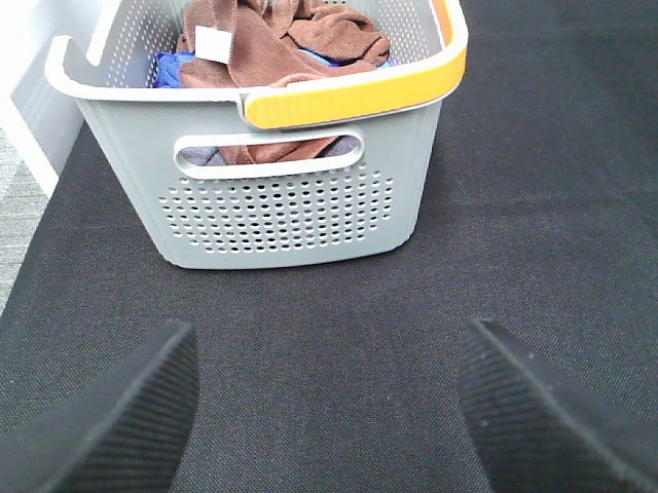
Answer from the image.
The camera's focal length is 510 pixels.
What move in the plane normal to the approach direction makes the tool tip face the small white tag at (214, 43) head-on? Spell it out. Left: ninety-four millimetres; up: sixty-two millimetres.
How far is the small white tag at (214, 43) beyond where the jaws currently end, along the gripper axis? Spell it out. Three hundred seventy-five millimetres.
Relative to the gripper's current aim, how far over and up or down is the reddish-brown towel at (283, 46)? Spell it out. Left: thirty-seven millimetres; up: fifty-eight millimetres.
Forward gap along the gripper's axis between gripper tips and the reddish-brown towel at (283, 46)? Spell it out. Four hundred twenty-nine millimetres.
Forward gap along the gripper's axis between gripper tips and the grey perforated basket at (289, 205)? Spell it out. Two hundred fifty-two millimetres.
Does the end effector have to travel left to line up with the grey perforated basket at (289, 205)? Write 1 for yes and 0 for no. 1
